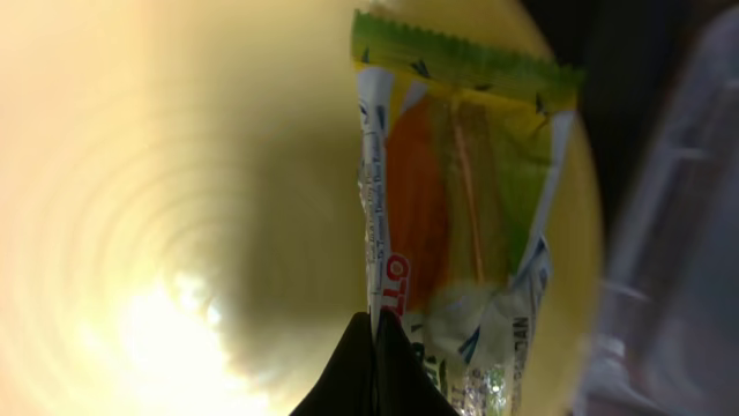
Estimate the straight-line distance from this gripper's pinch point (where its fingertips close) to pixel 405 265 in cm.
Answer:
2.2

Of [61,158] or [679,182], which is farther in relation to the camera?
[679,182]

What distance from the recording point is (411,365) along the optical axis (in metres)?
0.07

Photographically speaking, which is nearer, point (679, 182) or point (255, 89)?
point (255, 89)

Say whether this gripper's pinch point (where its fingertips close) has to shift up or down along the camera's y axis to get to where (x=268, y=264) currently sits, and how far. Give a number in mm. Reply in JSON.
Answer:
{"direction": "up", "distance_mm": 19}

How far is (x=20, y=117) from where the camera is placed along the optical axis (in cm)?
8.8

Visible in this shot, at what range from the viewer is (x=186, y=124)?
0.09 meters

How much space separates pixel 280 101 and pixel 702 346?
15.5cm

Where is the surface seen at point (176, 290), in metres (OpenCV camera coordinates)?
(-0.051, 0.023, 0.100)

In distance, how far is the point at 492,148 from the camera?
0.10 metres

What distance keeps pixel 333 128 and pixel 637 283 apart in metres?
0.11

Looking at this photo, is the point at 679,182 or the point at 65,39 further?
the point at 679,182

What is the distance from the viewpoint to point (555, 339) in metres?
0.11

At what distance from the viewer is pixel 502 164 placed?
100mm

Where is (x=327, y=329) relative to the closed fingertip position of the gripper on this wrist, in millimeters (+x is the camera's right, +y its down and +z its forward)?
(-11, 1, 13)

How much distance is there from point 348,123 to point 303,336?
0.06m

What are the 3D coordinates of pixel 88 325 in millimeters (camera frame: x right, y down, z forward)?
(-73, 31, 98)

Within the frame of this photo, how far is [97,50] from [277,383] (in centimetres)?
9.8

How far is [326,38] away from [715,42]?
0.382 feet

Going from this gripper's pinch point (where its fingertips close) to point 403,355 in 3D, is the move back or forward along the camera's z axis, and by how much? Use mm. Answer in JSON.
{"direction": "back", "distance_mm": 25}

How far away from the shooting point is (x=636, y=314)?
120 millimetres

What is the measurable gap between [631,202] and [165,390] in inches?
5.82

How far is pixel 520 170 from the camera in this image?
0.328 feet

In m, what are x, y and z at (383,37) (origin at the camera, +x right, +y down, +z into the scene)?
(0.004, -0.042, 0.093)

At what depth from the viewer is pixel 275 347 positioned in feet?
0.35
